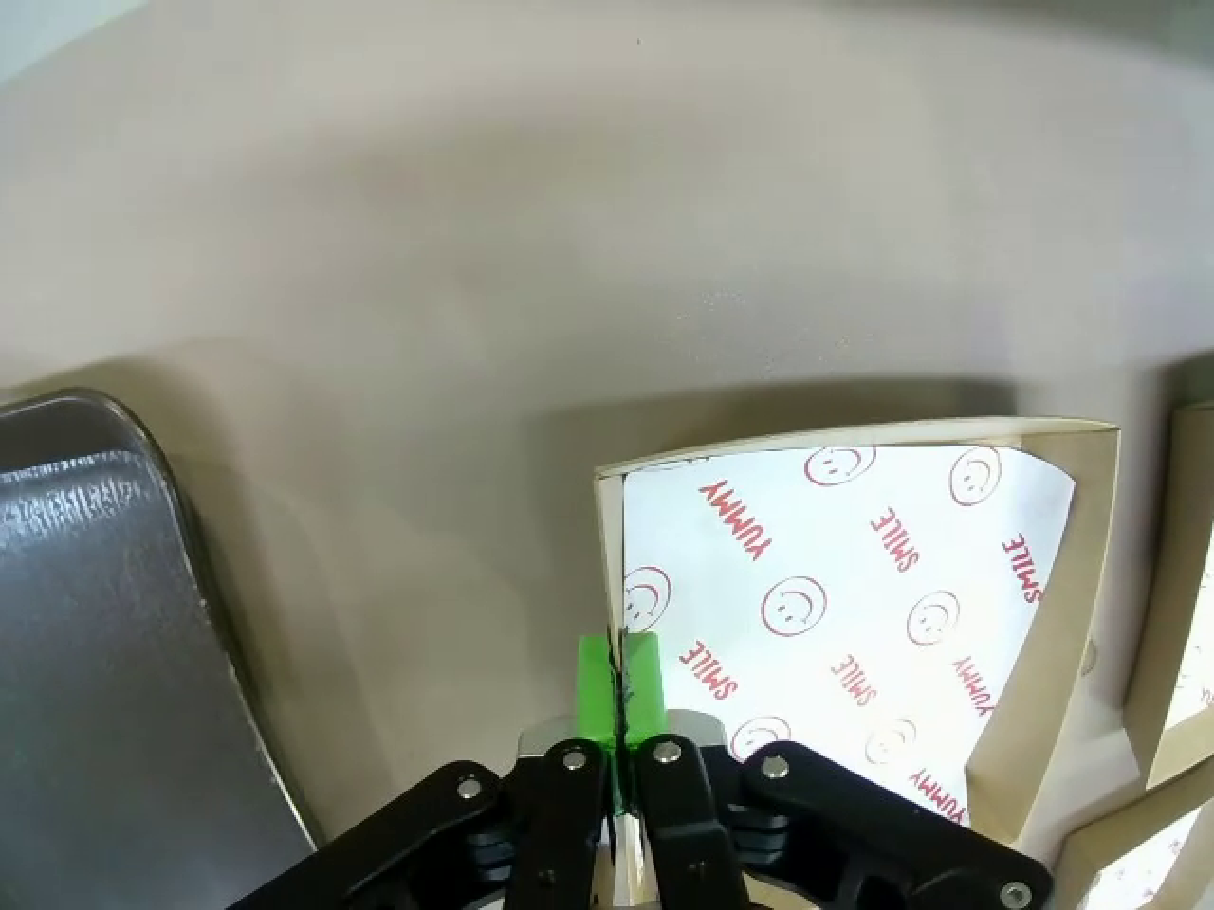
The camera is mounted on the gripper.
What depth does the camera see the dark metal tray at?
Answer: 181 millimetres
